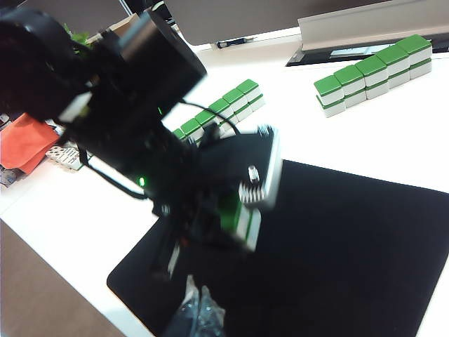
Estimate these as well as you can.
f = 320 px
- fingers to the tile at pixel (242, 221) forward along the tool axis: 186 mm
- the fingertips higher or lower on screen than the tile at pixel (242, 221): lower
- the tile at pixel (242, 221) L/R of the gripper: right
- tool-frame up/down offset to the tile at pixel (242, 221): 135 mm down
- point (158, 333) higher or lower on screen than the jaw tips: lower
